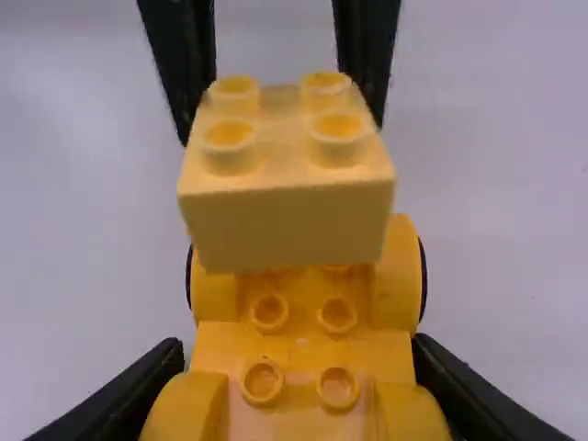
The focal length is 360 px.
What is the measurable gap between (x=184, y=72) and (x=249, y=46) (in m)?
0.166

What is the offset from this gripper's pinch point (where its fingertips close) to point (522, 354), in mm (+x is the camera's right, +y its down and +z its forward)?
(65, 3, 9)

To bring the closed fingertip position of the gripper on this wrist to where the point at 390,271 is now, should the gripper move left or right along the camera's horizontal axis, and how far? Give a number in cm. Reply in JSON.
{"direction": "right", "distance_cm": 2.0}

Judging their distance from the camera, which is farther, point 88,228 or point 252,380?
point 88,228

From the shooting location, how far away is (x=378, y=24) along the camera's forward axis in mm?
69

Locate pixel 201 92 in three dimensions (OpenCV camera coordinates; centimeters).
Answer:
(-1.9, -2.7, 7.3)

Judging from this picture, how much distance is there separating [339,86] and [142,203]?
4.05 inches

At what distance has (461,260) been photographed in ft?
0.405

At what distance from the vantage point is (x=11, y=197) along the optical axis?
0.482 ft

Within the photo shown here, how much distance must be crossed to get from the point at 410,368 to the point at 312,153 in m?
0.049

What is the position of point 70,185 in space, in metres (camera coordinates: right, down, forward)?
(-0.094, -0.017, 0.150)

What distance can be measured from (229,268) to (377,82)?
0.047 meters

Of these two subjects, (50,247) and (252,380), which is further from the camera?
(50,247)

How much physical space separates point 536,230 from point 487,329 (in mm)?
47

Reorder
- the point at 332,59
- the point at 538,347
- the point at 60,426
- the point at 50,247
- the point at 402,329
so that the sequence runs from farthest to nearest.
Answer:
the point at 332,59, the point at 50,247, the point at 538,347, the point at 402,329, the point at 60,426

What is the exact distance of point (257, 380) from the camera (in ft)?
0.238

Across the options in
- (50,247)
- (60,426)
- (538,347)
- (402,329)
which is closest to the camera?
(60,426)

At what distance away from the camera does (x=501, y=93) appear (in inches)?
7.13

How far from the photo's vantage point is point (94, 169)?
15.5 centimetres

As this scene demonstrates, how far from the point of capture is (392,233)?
83 mm

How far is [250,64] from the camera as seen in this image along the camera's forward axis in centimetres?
20.3

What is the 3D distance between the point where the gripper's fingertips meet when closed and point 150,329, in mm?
49

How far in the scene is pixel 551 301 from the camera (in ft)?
0.371

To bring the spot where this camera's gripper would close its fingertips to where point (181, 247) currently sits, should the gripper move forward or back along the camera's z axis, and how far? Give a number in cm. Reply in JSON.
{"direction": "forward", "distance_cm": 3.5}

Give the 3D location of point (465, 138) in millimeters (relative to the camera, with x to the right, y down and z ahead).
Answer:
(76, -39, 161)

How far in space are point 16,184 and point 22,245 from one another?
0.117ft

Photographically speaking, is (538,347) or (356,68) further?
(538,347)
